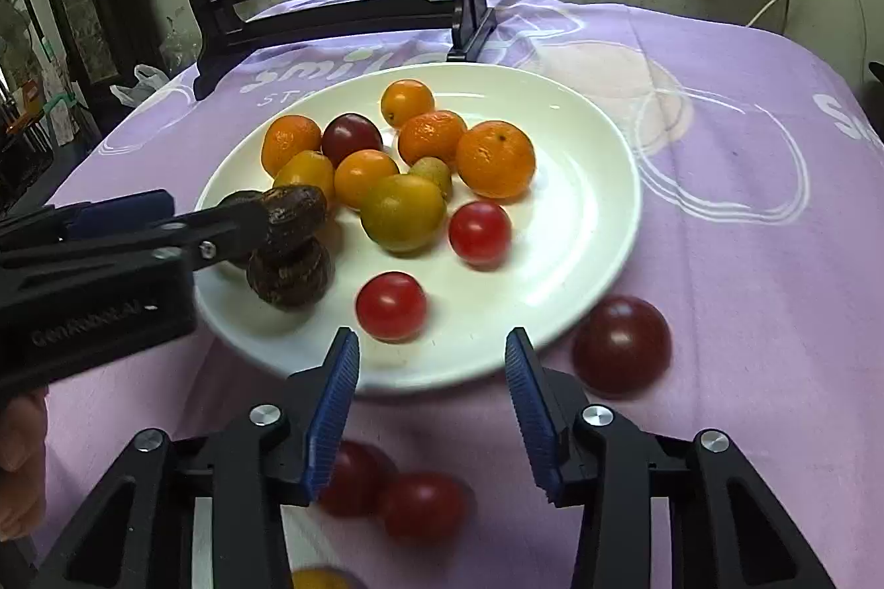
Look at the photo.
How wide is the red tomato where the fingers would close on it?
Answer: 3.0 cm.
From this vantage point, how far off is the purple cloth?
Answer: 17.1 cm.
